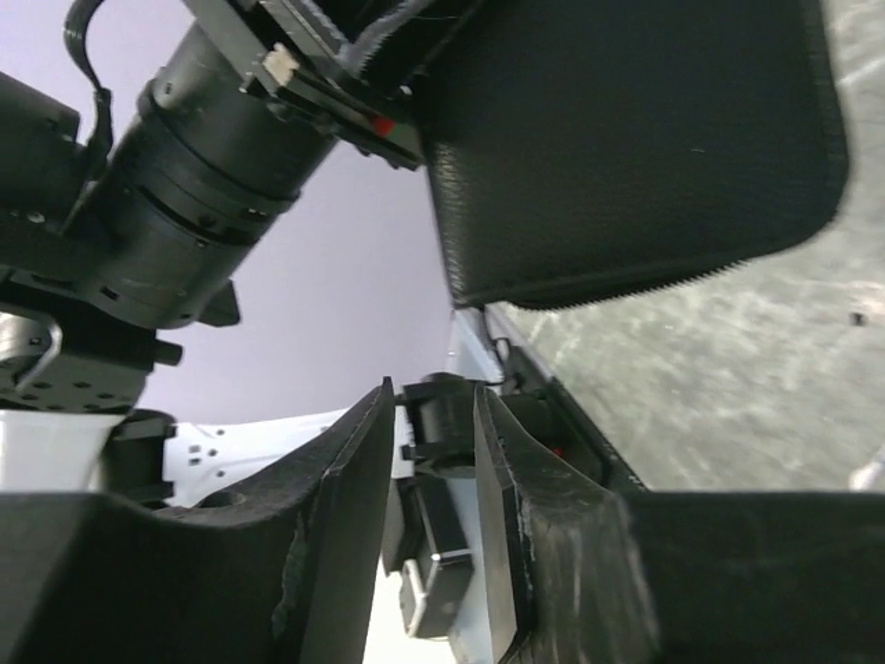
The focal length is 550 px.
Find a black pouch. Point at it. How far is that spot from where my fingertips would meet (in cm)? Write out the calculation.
Where the fingertips would meet: pixel (433, 397), depth ≈ 14.9 cm
Black pouch: pixel (618, 145), depth ≈ 13.1 cm
Forward = object depth - fingertip depth = 13.1 - 14.9 = -1.8 cm
Right of the fingertips ≈ 4.5 cm
Down from the fingertips ≈ -6.3 cm
Straight-line distance = √(forward² + right² + down²) = √((-1.8)² + 4.5² + (-6.3)²) = 7.9 cm
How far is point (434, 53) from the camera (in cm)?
14.5
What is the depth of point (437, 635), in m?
0.878
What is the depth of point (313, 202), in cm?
65.5
